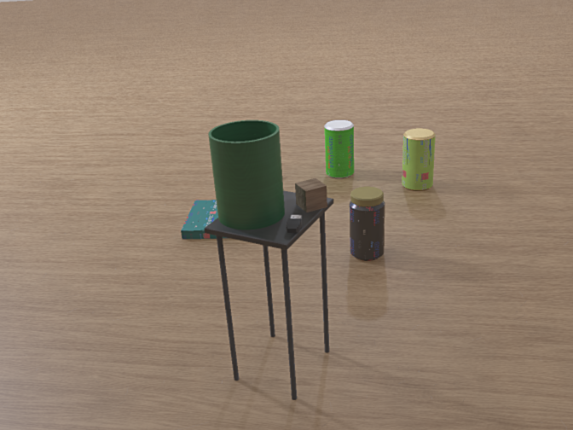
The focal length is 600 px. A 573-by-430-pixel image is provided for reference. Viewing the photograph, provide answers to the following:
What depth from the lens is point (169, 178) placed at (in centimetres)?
145.8

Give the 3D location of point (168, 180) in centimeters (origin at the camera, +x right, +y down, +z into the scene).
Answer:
(-28.5, -8.3, 144.9)

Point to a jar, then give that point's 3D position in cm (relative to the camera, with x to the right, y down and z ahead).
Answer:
(367, 223), at (13.6, 1.5, 102.0)

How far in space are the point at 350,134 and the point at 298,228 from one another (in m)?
0.723

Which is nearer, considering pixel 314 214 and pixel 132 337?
pixel 314 214

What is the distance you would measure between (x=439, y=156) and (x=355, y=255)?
0.537 metres

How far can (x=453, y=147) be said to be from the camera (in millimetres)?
1535

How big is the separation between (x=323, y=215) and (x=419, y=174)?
1.946 ft

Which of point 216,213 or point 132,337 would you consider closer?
point 132,337

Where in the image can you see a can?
(418, 159)

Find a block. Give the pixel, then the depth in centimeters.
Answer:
[311, 194], 71.0 centimeters

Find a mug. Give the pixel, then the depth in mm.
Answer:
[247,173], 656 mm

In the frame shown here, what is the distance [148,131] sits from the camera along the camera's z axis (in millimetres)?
1804

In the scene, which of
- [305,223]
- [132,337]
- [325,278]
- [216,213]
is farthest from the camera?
[216,213]

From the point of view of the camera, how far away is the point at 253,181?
2.167 feet

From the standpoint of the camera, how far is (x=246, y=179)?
659 millimetres

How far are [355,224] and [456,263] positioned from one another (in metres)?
0.184

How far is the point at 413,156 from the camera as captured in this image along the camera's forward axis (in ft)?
4.175

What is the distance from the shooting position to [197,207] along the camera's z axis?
1.254 m

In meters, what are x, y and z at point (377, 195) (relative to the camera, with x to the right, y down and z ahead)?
(0.152, -0.032, 1.014)

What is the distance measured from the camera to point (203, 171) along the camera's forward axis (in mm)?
1490
